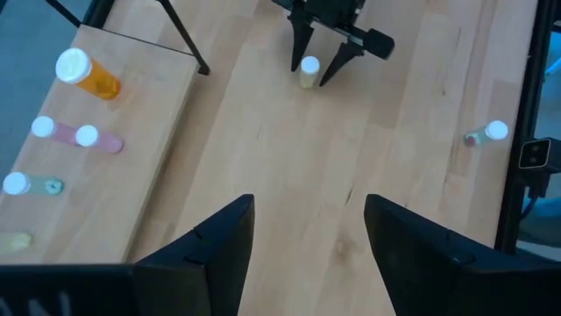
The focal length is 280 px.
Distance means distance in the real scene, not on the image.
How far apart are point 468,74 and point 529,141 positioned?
0.141 m

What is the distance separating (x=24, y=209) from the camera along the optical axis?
38.8 cm

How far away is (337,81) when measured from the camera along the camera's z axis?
18.53 inches

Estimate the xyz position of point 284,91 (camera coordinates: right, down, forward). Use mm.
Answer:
(3, -113, 467)

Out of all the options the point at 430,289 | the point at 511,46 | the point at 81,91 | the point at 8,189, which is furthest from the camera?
the point at 511,46

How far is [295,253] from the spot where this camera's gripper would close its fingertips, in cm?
33.7

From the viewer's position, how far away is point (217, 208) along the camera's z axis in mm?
435

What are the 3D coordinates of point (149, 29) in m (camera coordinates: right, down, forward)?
(-0.229, -0.225, 0.483)

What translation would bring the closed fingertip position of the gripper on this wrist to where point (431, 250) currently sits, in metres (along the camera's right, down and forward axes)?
(0.024, 0.002, -0.044)

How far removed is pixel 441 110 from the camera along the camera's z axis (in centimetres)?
46.4

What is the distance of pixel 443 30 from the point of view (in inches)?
19.22

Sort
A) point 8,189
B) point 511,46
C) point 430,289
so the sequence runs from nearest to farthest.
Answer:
point 430,289 < point 8,189 < point 511,46

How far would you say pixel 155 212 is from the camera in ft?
1.417

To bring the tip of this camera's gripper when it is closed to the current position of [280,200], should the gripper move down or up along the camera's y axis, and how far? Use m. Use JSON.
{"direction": "down", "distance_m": 0.043}

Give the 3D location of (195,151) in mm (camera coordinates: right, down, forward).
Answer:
(-137, -14, 449)

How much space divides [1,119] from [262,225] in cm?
157.7

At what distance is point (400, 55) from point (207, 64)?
32.6 centimetres

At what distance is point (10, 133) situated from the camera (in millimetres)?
1297

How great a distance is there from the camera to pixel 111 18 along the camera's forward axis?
485 millimetres

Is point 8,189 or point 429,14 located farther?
point 429,14

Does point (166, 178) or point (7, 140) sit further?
point (7, 140)

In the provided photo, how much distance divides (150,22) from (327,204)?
16.85 inches

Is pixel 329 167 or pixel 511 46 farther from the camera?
pixel 511 46

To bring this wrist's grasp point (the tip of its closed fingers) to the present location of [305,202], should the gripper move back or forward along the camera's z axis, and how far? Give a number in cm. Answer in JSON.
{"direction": "forward", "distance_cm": 32.8}

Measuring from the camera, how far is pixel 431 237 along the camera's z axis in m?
0.071

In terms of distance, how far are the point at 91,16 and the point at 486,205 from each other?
70.9cm

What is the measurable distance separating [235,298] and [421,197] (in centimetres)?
42.5
